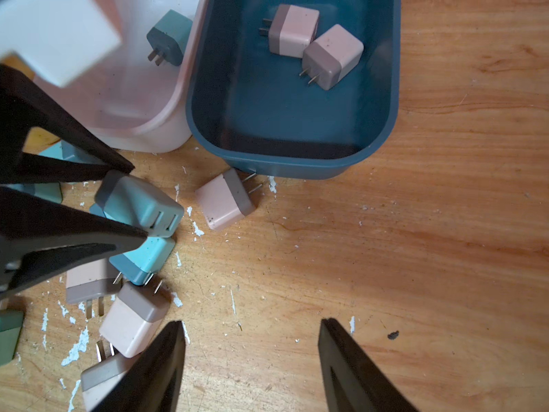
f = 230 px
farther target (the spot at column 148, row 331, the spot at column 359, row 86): spot at column 359, row 86
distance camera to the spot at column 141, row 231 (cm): 14
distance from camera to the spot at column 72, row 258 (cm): 11
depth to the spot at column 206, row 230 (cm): 23
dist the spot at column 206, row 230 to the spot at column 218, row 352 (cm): 10
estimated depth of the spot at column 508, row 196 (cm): 22
